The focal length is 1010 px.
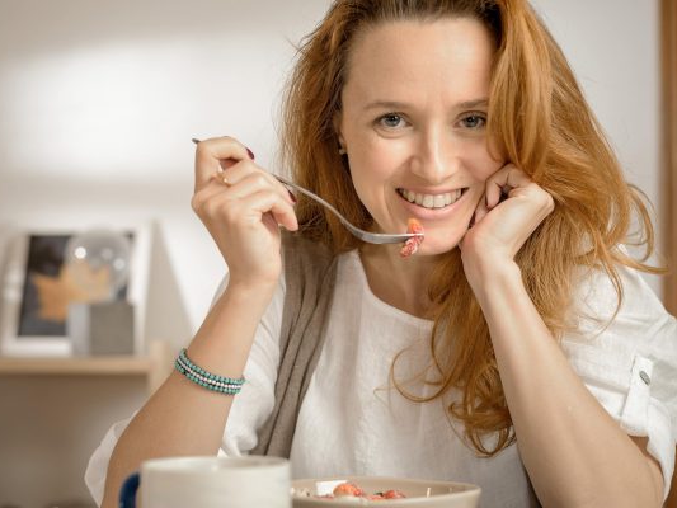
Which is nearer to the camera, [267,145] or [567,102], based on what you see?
[567,102]

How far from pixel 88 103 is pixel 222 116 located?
0.38 m

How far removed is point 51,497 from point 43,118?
1.00 m

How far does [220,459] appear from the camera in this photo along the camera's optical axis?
2.27 feet

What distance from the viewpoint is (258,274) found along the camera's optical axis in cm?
114

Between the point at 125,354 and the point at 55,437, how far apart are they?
0.43m

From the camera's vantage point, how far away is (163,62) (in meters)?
2.61

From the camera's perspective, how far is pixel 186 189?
2587 millimetres

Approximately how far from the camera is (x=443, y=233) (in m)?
1.30

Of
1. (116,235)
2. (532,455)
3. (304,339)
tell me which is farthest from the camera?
(116,235)

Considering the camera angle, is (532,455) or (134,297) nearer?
(532,455)

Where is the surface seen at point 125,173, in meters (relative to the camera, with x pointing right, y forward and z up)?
(-0.56, 2.61, 0.21)

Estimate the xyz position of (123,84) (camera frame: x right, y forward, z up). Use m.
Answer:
(-0.57, 2.63, 0.45)

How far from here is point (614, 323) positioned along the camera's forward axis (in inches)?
49.0

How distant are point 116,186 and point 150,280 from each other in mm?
268

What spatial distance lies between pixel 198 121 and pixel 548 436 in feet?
5.51

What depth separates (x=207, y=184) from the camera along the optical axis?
114 cm

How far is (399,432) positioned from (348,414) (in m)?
0.07

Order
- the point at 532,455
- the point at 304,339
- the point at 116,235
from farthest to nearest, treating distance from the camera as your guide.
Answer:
the point at 116,235, the point at 304,339, the point at 532,455

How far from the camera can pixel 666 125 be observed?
2465 mm

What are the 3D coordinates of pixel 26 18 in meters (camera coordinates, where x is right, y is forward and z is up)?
(-0.84, 2.68, 0.64)

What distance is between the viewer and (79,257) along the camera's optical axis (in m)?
2.43

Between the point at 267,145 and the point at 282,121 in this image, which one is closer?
the point at 282,121
